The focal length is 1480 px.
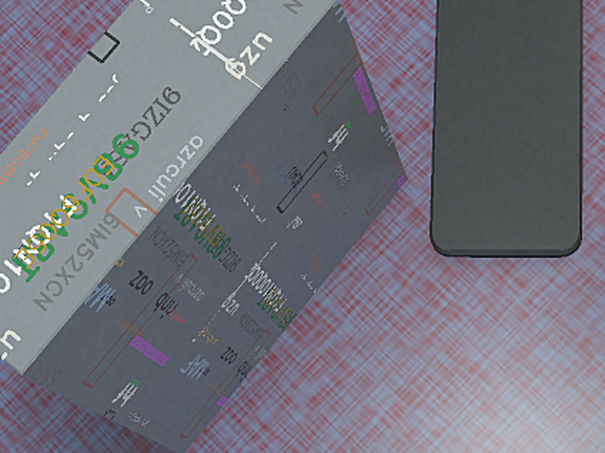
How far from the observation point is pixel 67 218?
509 millimetres

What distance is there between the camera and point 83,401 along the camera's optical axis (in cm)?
55.3

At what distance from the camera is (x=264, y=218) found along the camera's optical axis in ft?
1.926

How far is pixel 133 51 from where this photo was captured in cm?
52.2

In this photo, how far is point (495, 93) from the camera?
0.702 meters

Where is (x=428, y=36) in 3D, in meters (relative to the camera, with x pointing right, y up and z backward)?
(0.062, 0.093, -0.725)

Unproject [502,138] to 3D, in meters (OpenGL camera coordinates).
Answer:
(0.095, 0.041, -0.695)

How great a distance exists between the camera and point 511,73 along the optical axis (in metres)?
0.703

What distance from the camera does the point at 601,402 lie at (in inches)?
25.97

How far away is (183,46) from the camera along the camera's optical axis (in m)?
0.519

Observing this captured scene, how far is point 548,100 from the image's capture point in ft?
2.282
